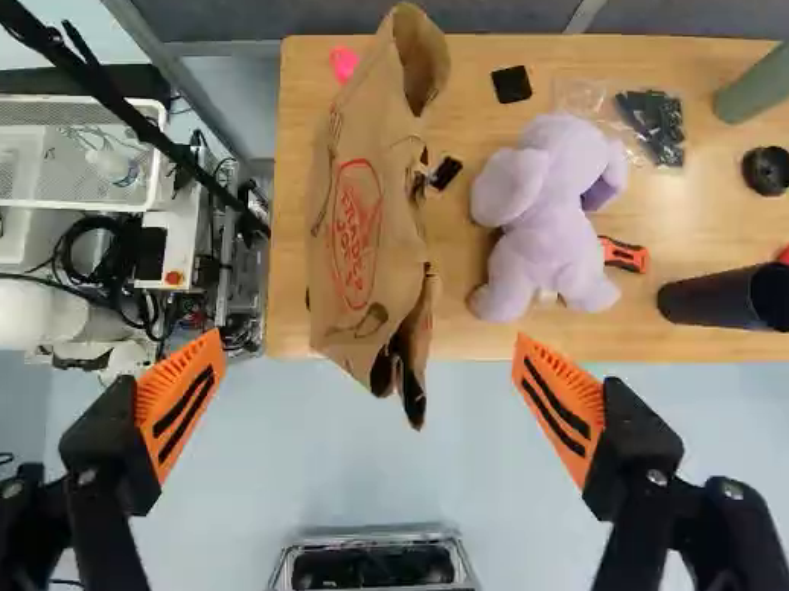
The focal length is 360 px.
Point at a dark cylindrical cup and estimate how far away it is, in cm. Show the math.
Pixel: (728, 300)
Edge pixels: (734, 270), (734, 326)
Apparent size = 326 - 270 = 56 px
Actual size ~ 7.4 cm
Distance = focal length * actual size / apparent size = 360 * 7.4 / 56 = 47.6 cm
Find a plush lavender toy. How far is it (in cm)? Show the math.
Pixel: (553, 210)
Edge pixels: (546, 295), (549, 112)
Apparent size = sqrt((549 - 546)**2 + (295 - 112)**2) = 183 px
Actual size ~ 25.5 cm
Distance = focal length * actual size / apparent size = 360 * 25.5 / 183 = 50.2 cm
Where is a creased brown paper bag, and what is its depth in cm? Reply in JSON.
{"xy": [363, 189], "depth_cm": 43.5}
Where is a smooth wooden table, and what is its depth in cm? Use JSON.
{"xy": [698, 210], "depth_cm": 62.1}
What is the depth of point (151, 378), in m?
0.14
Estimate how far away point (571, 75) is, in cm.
66.4
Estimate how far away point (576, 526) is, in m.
1.16
